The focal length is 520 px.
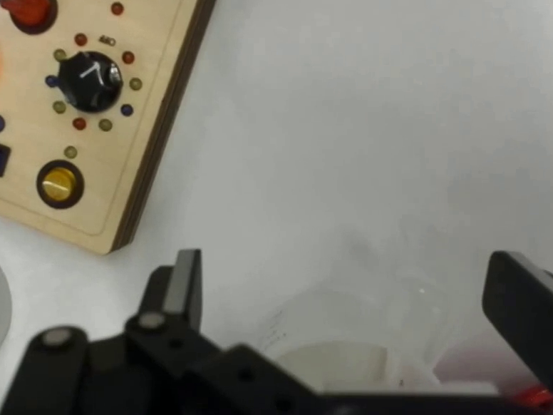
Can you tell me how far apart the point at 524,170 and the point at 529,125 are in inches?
0.84

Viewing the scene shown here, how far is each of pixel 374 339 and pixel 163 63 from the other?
17.0 centimetres

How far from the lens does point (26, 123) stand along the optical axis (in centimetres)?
24.3

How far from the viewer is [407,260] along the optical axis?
0.263 meters

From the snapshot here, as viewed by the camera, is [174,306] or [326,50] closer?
[174,306]

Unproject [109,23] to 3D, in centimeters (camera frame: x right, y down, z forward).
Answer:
(-7.6, -8.4, 23.5)

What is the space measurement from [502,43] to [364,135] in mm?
74

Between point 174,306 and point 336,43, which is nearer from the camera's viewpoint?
point 174,306

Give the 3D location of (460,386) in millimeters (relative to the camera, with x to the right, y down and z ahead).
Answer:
(89, 88, 263)

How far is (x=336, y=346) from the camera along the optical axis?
27.0cm

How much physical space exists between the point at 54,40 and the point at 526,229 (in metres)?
0.240

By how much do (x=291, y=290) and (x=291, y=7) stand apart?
0.140 m

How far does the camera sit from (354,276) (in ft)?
0.872

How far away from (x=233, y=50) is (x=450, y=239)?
0.461ft

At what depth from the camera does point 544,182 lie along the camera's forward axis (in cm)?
25.5

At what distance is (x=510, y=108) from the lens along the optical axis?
25.2cm

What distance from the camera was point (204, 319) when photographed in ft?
0.899

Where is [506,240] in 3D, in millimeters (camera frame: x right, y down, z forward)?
(110, 16, 259)

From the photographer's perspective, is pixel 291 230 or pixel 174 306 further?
pixel 291 230

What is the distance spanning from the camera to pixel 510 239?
25.9 centimetres

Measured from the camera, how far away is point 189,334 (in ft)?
0.360
